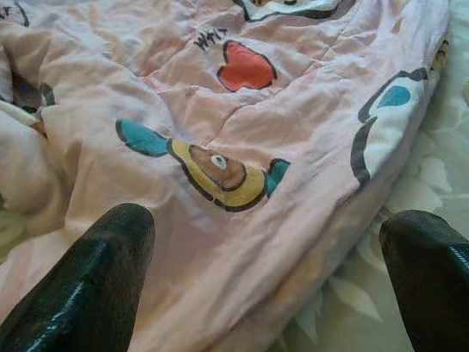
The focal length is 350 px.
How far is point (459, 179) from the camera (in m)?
0.30
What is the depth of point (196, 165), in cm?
24.3
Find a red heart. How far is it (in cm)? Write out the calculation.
Location: (246, 67)
Endpoints: (225, 62), (269, 85)
Size in the image = √((269 - 225)² + (85 - 62)²) = 50 px
True size ≈ 5.7 cm
Depth = focal length × true size / size in the image = 350 × 5.7 / 50 = 39.9 cm
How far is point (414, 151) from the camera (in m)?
0.33
